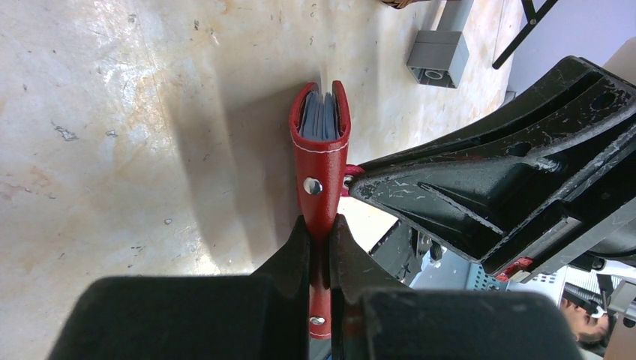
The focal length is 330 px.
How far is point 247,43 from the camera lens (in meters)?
0.130

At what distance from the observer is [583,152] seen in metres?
0.133

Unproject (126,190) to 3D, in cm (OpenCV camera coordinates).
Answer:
(-6.7, 0.4, 11.0)

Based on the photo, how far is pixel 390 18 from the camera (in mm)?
205

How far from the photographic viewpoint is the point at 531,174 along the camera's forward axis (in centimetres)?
15.2

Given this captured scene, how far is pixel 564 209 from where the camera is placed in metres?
0.142

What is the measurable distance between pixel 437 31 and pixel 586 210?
0.153 m

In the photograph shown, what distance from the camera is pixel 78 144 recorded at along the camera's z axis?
0.312ft

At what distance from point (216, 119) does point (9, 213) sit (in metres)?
0.069

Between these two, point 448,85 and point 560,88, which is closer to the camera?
point 560,88

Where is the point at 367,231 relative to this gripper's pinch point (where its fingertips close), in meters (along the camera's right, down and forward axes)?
(0.037, 0.024, 0.123)

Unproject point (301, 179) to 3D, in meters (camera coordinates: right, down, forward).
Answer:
(-0.008, 0.000, 0.114)

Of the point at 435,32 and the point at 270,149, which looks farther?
the point at 435,32

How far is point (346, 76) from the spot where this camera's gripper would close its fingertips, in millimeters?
89

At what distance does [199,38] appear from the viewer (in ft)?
0.375

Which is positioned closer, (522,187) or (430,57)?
(522,187)

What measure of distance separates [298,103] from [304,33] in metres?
0.040

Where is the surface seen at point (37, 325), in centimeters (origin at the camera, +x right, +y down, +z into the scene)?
(-9.0, 4.6, 10.1)

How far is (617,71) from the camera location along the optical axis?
0.147 meters

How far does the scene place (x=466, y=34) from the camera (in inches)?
12.54

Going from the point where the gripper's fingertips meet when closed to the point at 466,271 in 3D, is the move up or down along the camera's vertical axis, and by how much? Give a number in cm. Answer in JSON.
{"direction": "down", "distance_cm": 18.1}

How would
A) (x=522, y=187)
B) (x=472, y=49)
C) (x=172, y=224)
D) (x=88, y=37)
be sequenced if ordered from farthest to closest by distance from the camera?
(x=472, y=49)
(x=522, y=187)
(x=172, y=224)
(x=88, y=37)

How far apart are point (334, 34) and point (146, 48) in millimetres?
98

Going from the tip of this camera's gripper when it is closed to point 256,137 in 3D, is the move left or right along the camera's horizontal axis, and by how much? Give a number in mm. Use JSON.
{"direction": "left", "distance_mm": 31}

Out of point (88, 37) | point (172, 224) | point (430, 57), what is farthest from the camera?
point (430, 57)

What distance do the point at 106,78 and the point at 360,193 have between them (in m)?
0.119

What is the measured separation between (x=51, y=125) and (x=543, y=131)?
0.177 metres
